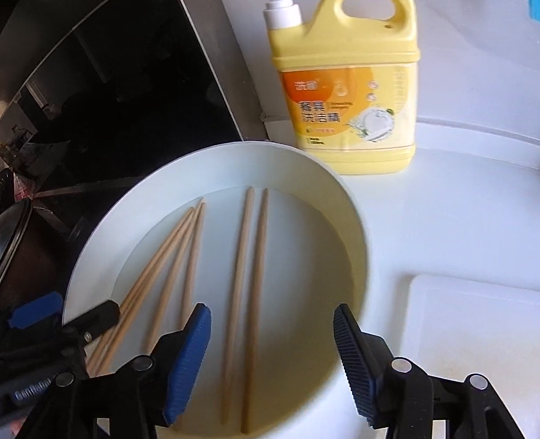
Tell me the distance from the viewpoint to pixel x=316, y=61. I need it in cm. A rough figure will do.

21 centimeters

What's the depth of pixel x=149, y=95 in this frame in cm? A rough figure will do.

30 centimeters

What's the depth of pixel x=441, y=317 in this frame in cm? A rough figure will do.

18 centimeters

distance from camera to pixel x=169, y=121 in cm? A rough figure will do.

33 centimeters

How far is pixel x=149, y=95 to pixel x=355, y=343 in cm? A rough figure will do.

34 centimeters

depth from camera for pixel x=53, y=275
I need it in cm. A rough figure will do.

23 centimeters

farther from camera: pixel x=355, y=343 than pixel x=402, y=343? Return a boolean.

False

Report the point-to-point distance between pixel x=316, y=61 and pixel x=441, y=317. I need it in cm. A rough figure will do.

24 centimeters

